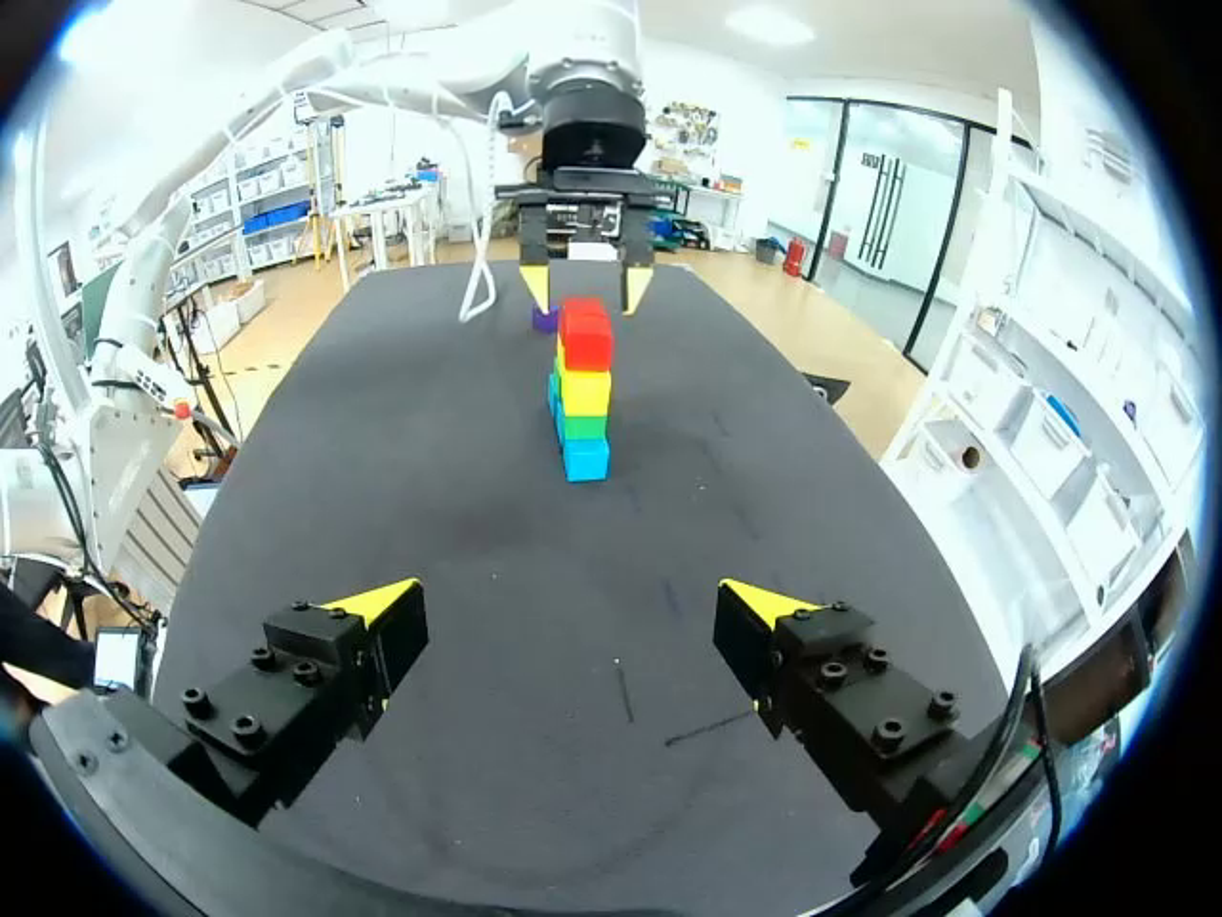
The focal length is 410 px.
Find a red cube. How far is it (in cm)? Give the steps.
Position in the image: (587, 335)
Edges: (560, 335), (611, 335)
Apparent span = 611 - 560 = 51 px
Real span ≈ 3.4 cm
Depth = focal length · real span / apparent span = 410 · 3.4 / 51 = 27.3 cm
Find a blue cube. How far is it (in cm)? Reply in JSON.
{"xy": [587, 457], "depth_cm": 30.5}
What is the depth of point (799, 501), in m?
0.314
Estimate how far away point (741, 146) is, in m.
3.385
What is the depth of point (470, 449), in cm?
33.4
